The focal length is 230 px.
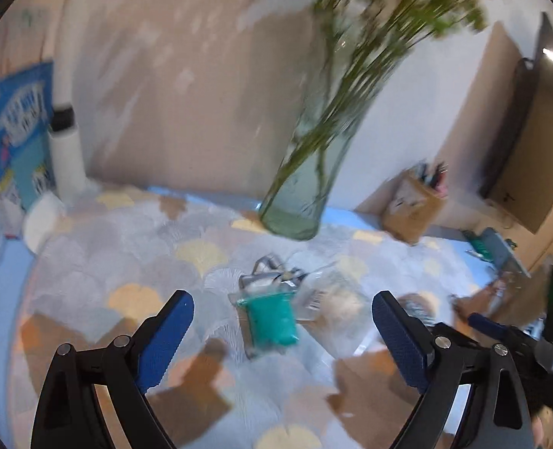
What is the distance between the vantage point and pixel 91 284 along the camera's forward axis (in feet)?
0.565

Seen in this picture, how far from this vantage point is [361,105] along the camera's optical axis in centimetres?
22.4

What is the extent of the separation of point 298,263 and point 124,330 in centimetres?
21.0

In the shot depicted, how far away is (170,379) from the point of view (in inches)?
5.70

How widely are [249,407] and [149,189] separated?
30.7 cm

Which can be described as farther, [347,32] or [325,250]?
[325,250]

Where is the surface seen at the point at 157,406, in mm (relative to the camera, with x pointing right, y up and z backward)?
(-93, -141, -122)

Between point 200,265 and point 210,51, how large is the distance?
256 mm

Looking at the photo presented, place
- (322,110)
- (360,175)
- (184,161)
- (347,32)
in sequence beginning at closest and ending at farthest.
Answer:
(347,32) < (322,110) < (184,161) < (360,175)

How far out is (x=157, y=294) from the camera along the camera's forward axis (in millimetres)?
199

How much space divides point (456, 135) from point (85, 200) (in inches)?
25.31

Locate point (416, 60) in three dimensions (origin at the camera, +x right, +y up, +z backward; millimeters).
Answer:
(214, 256, -247)

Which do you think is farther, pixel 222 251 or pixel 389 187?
pixel 389 187

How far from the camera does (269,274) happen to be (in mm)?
260

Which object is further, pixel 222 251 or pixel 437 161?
pixel 437 161

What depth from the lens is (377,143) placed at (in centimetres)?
34.6

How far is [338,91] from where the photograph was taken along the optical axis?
0.218m

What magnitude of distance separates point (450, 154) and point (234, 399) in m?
0.545

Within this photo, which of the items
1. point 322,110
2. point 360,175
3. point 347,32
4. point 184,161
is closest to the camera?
point 347,32

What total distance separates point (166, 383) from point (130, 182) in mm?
290

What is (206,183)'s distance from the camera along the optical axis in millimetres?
343

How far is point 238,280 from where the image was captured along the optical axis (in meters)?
0.241

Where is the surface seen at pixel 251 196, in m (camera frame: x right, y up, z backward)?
(-0.041, 0.045, -0.373)
